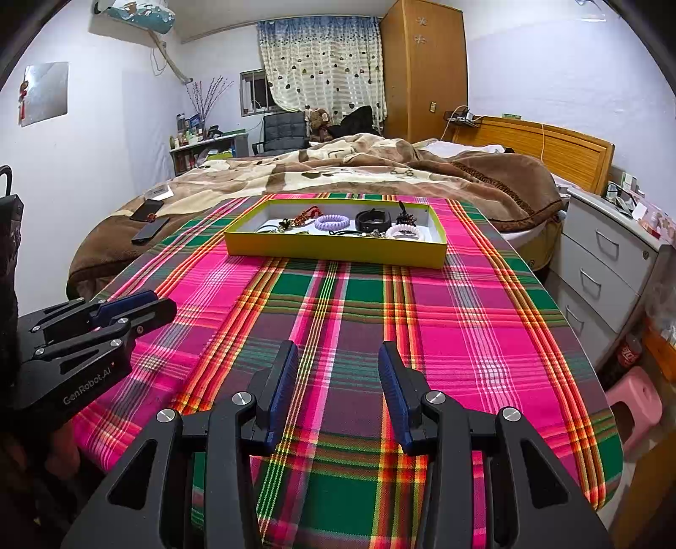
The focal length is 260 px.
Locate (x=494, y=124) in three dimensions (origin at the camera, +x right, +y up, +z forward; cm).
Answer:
(108.6, 109.1, 129.6)

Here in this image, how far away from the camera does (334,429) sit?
0.14 meters

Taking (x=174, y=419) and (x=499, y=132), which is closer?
(x=174, y=419)

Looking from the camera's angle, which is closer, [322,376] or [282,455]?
[282,455]

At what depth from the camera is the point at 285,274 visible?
288 mm

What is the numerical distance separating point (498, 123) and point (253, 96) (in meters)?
2.39

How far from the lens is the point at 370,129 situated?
236.9 centimetres

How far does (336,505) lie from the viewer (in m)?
0.10

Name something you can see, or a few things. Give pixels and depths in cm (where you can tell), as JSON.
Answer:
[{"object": "white coil band", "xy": [404, 230]}, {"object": "black strap", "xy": [371, 220]}, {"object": "pink stool", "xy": [634, 406]}, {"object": "shallow yellow box", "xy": [334, 251], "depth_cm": 30.1}, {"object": "purple coil band", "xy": [332, 221]}]

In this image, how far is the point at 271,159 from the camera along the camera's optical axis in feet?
4.39

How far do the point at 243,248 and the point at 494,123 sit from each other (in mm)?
1867

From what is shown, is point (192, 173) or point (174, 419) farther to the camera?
point (192, 173)

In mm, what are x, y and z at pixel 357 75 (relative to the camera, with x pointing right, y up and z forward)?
(225, 2183, 2088)

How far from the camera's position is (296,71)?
2.01 metres

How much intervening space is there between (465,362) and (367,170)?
1.06m

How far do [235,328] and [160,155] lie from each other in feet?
8.34

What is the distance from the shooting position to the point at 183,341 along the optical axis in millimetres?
202

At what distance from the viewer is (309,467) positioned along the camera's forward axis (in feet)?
0.39
